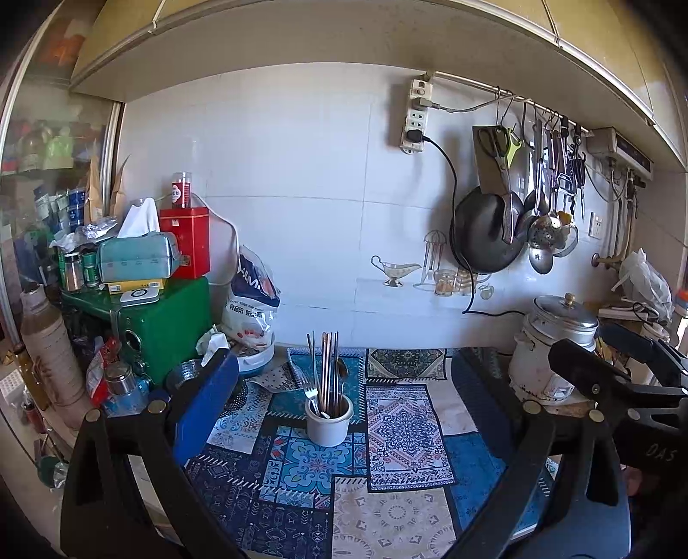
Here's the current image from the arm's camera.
> Depth to point (315,297), please. (Unit: mm) Digits only.
716
> is the green box near (167,317) further away than 1000 millimetres from cam
No
> Which is further into the scene, the white rice cooker near (532,362) or point (122,281)?
white rice cooker near (532,362)
> What's the depth to the white utensil cup near (330,425) in mm? Digits only.
431
